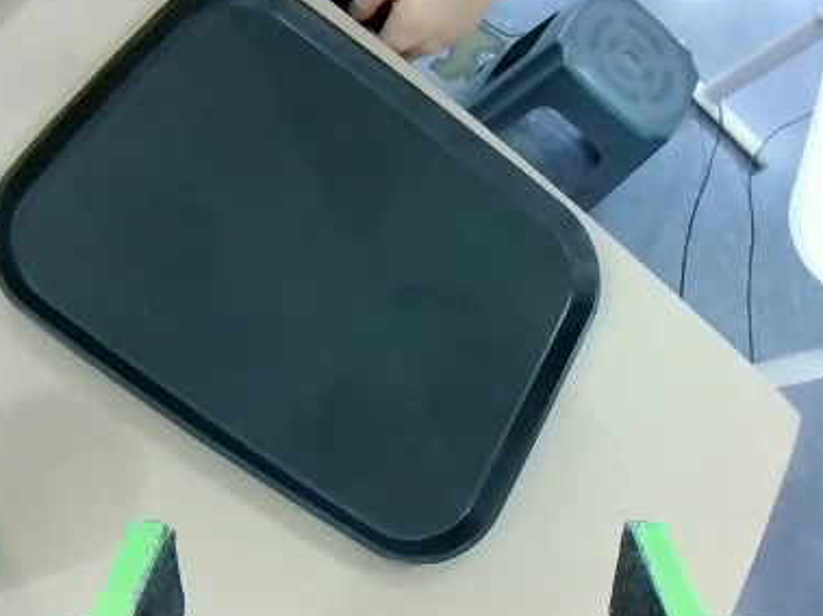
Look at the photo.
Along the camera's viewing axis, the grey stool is 122 cm out.
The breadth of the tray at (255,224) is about 34 cm.
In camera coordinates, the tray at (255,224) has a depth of 45 cm.
